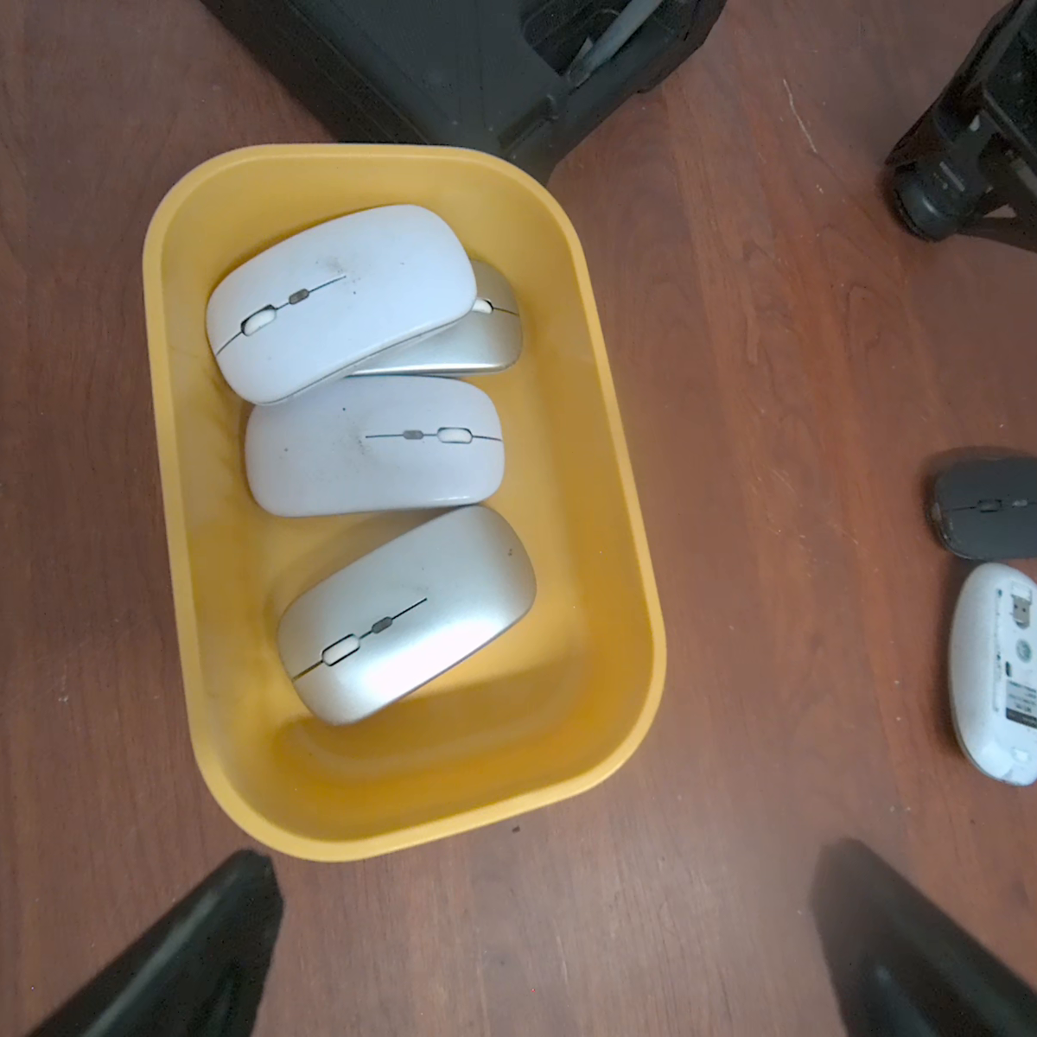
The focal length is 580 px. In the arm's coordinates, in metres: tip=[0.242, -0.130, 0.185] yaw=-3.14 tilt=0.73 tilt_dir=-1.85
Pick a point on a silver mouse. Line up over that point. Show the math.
Silver mouse: at (442, 588)
Spot straight below the gripper: (461, 746)
Error right in the image: about -0.013 m
Error up in the image: about 0.062 m
Image right, in the arm's axes = (cos(yaw), sin(yaw)) = (cos(-3.14), sin(-3.14)) = (-1.000, -0.002)
Image up, in the arm's axes = (-sin(yaw), cos(yaw)) = (0.002, -1.000)
Move = error right * image right + error up * image up = -0.013 * (-1.000, -0.002) + 0.062 * (0.002, -1.000) = (0.013, -0.062) m
Goal = tip + move = (0.242, -0.130) + (0.013, -0.062) = (0.255, -0.192) m
Length of the move = sqrt(0.013^2 + (-0.062)^2) = 0.063 m
Lined up already (within 0.02 m)? 0.063 >= 0.02, so no
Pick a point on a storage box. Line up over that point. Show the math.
Storage box: at (534, 718)
Spot straight below the gripper: (461, 746)
Error right in the image: about 0.033 m
Error up in the image: about 0.011 m
Image right, in the arm's axes = (cos(yaw), sin(yaw)) = (cos(-3.14), sin(-3.14)) = (-1.000, -0.002)
Image up, in the arm's axes = (-sin(yaw), cos(yaw)) = (0.002, -1.000)
Move = error right * image right + error up * image up = 0.033 * (-1.000, -0.002) + 0.011 * (0.002, -1.000) = (-0.033, -0.011) m
Goal = tip + move = (0.242, -0.130) + (-0.033, -0.011) = (0.209, -0.141) m
Length of the move = sqrt((-0.033)^2 + (-0.011)^2) = 0.035 m
Lined up already (within 0.02 m)? 0.035 >= 0.02, so no
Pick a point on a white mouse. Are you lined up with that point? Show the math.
White mouse: at (367, 283)
Spot straight below the gripper: (461, 746)
Error right in the image: about -0.048 m
Error up in the image: about 0.173 m
Image right, in the arm's axes = (cos(yaw), sin(yaw)) = (cos(-3.14), sin(-3.14)) = (-1.000, -0.002)
Image up, in the arm's axes = (-sin(yaw), cos(yaw)) = (0.002, -1.000)
Move = error right * image right + error up * image up = -0.048 * (-1.000, -0.002) + 0.173 * (0.002, -1.000) = (0.048, -0.173) m
Goal = tip + move = (0.242, -0.130) + (0.048, -0.173) = (0.290, -0.303) m
Length of the move = sqrt(0.048^2 + (-0.173)^2) = 0.180 m
Lined up (within 0.02 m)? 0.180 >= 0.02, so no
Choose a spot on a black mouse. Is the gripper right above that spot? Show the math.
Black mouse: at (1007, 509)
Spot straight below the gripper: (461, 746)
Error right in the image: about 0.320 m
Error up in the image: about 0.119 m
Image right, in the arm's axes = (cos(yaw), sin(yaw)) = (cos(-3.14), sin(-3.14)) = (-1.000, -0.002)
Image up, in the arm's axes = (-sin(yaw), cos(yaw)) = (0.002, -1.000)
Move = error right * image right + error up * image up = 0.320 * (-1.000, -0.002) + 0.119 * (0.002, -1.000) = (-0.320, -0.120) m
Goal = tip + move = (0.242, -0.130) + (-0.320, -0.120) = (-0.078, -0.250) m
Length of the move = sqrt((-0.320)^2 + (-0.120)^2) = 0.342 m
Lined up (within 0.02 m)? 0.342 >= 0.02, so no
